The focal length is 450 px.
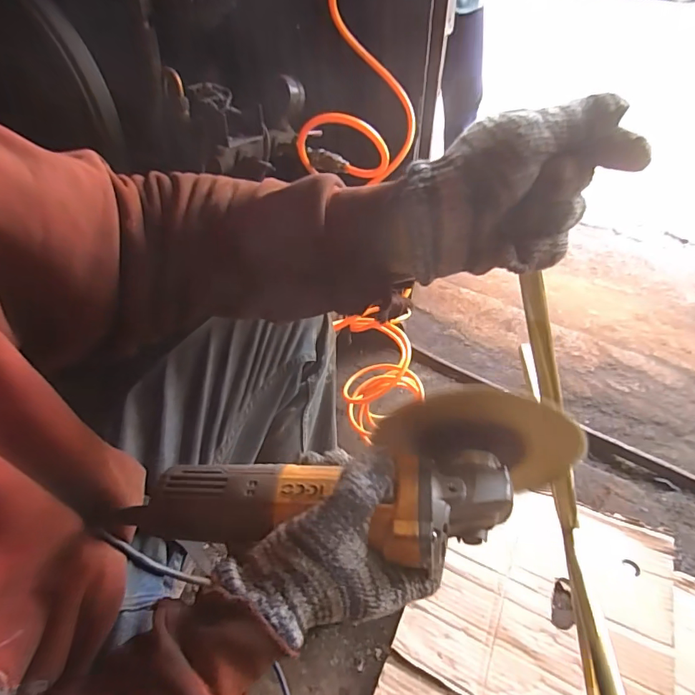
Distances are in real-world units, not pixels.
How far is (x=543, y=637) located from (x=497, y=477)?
1.440 feet

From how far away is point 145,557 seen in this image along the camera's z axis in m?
0.399

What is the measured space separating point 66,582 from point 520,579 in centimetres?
57.7

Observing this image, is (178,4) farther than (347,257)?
Yes

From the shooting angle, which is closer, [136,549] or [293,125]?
[136,549]

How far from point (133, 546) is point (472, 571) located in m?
0.477

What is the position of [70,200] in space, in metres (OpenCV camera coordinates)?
(-0.166, -0.088, 0.270)

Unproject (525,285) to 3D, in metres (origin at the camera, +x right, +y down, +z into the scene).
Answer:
(0.125, -0.044, 0.315)

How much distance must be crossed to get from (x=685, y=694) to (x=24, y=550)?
73.4cm

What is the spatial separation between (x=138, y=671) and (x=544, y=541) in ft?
1.995

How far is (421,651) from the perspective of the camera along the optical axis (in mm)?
573

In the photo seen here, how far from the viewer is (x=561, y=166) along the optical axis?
265mm

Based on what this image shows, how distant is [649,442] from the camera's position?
2.899 ft

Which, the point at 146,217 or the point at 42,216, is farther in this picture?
the point at 146,217

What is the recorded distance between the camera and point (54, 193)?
26.1 centimetres

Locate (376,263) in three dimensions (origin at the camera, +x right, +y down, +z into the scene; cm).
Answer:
(1.9, -5.6, 30.1)

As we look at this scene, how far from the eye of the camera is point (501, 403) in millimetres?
299

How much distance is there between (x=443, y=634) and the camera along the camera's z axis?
593 millimetres

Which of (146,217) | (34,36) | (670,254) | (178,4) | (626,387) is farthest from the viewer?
(670,254)

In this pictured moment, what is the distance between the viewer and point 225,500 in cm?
32.7

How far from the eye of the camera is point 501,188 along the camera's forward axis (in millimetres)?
257

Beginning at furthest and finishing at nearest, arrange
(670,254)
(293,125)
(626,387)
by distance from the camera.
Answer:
1. (670,254)
2. (626,387)
3. (293,125)

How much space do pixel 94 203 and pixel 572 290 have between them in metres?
1.416
